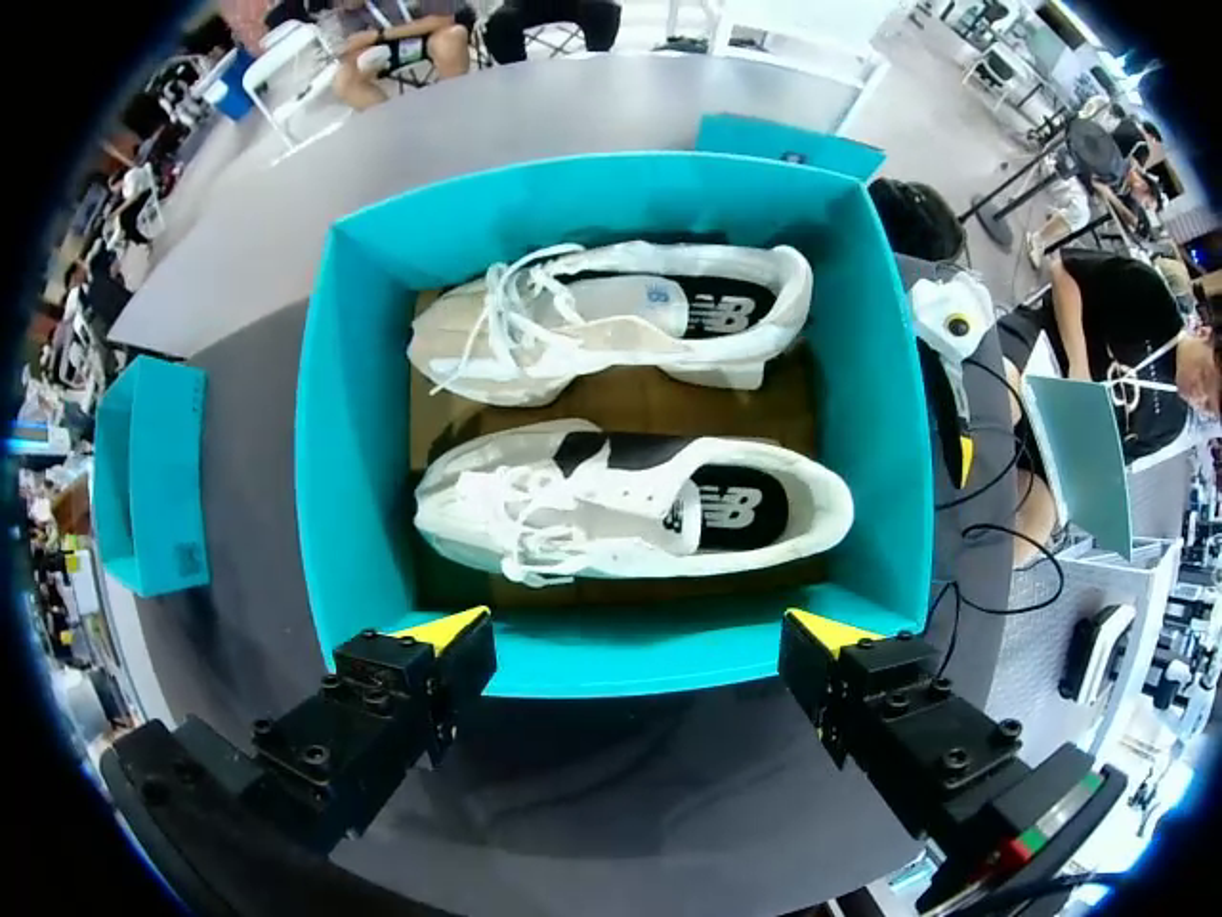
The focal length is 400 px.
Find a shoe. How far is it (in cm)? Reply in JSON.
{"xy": [545, 505], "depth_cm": 22.7}
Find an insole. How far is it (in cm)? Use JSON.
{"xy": [745, 501], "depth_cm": 27.4}
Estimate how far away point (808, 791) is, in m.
0.319
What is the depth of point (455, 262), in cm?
27.3
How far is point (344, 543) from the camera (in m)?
0.210
